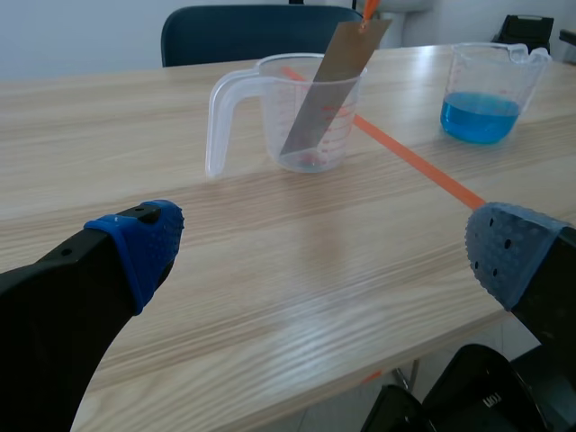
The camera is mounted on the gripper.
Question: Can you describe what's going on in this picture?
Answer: Two clear plastic measuring cups stand on a pale wood-grain table, one holding a flat grey-brown strip and the other some blue liquid. An orange line runs across the tabletop, and a dark blue chair is behind it. The gripper's dark fingers with blue textured tips reach in from the left and right.

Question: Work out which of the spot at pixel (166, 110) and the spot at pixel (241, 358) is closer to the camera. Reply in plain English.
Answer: The closer one is the spot at pixel (241, 358).

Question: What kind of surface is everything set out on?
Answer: Everything is on a light wood-grain table.

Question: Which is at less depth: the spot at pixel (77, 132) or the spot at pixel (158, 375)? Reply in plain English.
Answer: The spot at pixel (158, 375), I think.

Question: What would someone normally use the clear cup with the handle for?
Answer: Measuring and pouring liquids

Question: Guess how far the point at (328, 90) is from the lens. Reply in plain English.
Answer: About 10.5 in.

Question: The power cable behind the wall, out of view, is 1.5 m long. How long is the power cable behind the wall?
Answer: The power cable behind the wall is 1.5 m long.

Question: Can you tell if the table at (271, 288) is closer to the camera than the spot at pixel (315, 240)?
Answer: Yes

